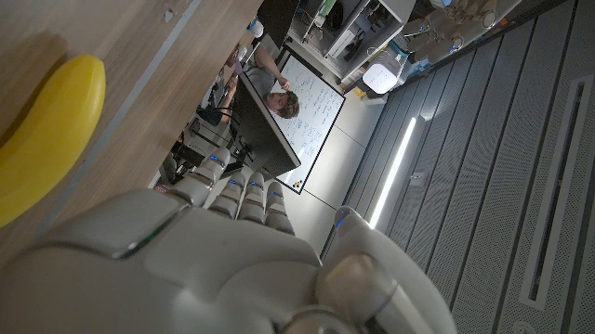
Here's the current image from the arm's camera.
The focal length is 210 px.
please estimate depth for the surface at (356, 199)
2.44 metres
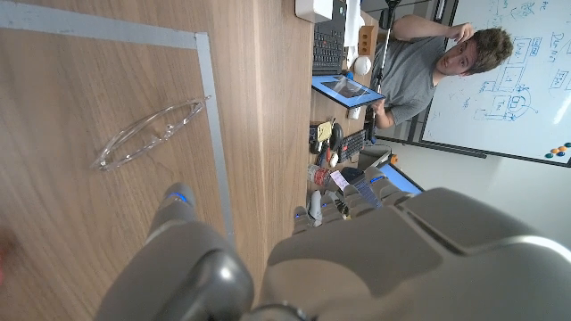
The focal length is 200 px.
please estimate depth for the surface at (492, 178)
1.62 metres
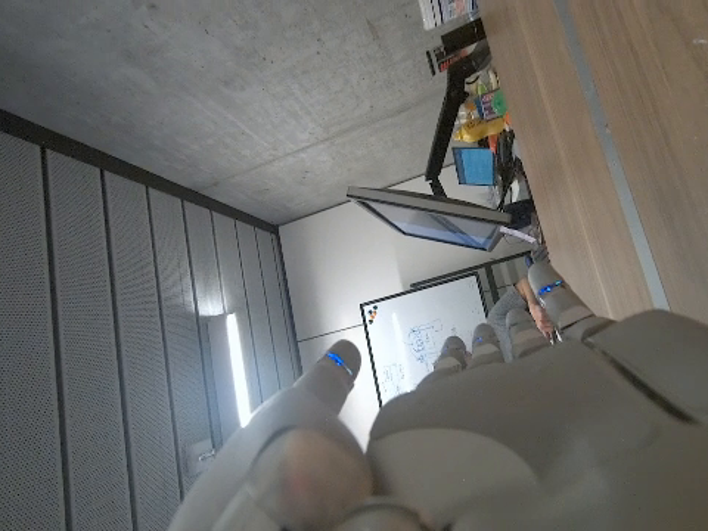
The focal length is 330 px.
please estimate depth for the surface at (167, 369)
1.65 metres
